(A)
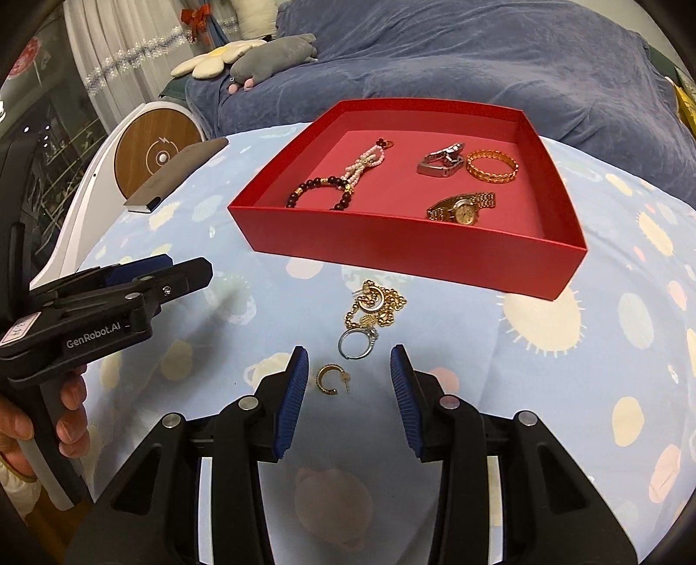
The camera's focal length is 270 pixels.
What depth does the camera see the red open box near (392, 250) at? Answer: 162 millimeters
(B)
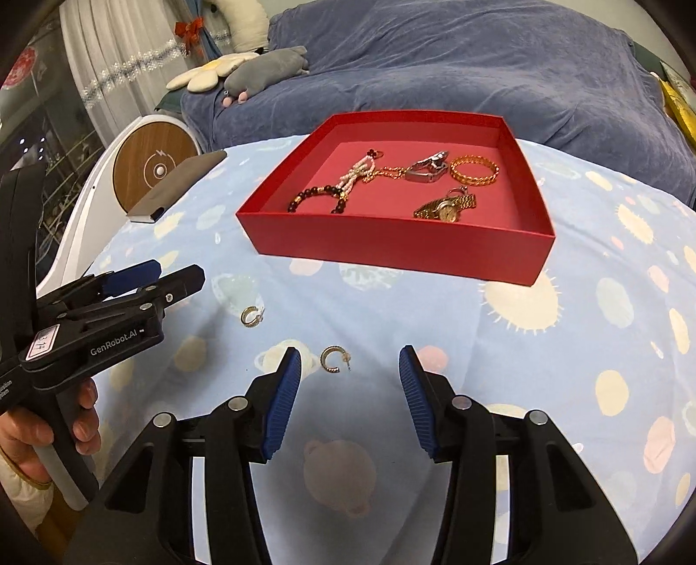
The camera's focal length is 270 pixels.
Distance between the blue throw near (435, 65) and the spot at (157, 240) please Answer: 1041 millimeters
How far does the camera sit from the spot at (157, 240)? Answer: 320 millimeters
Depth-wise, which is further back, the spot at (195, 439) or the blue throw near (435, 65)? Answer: the blue throw near (435, 65)
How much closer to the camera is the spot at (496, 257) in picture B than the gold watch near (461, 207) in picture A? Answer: 25 millimeters
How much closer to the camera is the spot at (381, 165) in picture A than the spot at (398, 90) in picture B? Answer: 386 millimeters
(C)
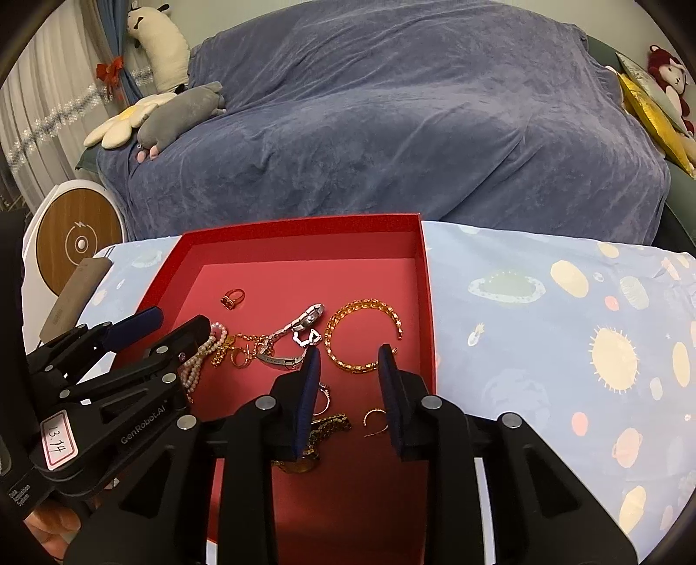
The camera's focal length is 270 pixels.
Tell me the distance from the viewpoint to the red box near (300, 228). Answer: 228 millimeters
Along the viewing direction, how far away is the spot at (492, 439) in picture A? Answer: 61 millimeters
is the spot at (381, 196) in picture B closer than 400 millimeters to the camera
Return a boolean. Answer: true
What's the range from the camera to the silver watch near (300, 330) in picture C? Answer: 193 millimeters
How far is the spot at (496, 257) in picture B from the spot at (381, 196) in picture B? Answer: 143 millimeters
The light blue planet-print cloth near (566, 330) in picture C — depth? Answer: 164 millimeters
